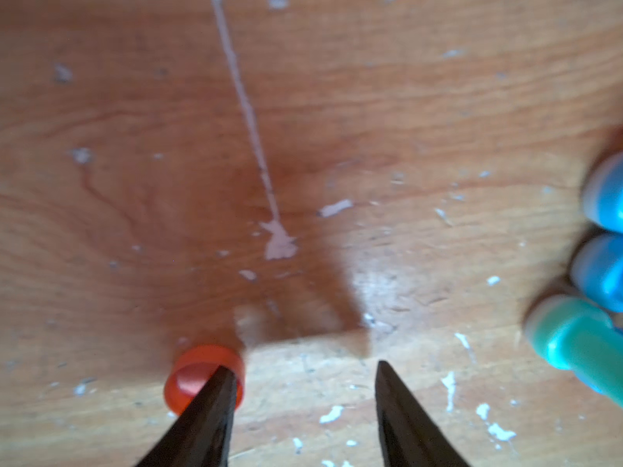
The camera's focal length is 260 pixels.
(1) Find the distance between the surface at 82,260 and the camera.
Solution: 74 mm
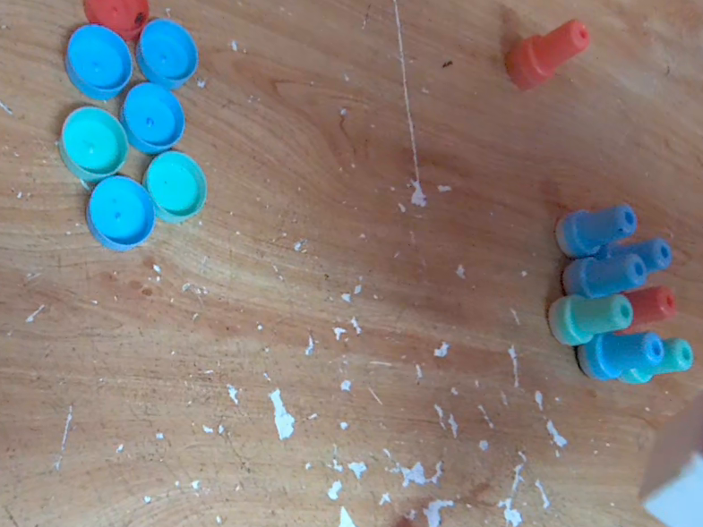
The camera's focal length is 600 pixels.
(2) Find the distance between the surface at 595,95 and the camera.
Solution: 472 mm
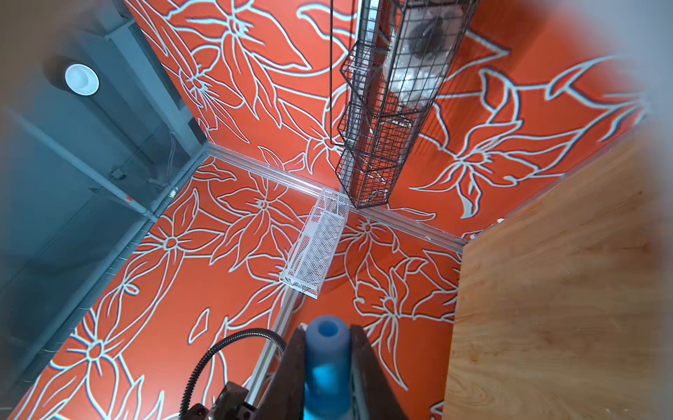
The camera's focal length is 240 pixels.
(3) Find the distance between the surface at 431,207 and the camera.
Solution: 666 mm
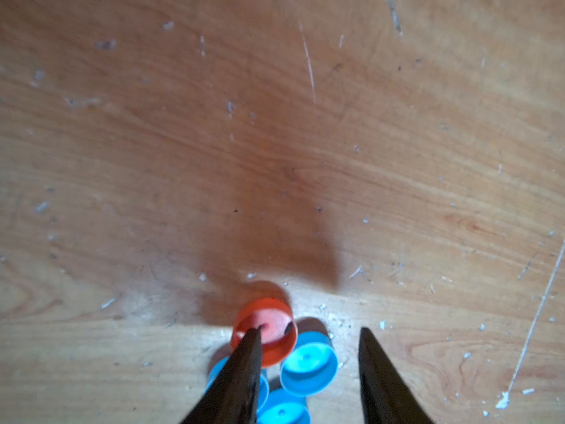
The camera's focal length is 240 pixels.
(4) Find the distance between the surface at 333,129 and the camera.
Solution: 88 mm
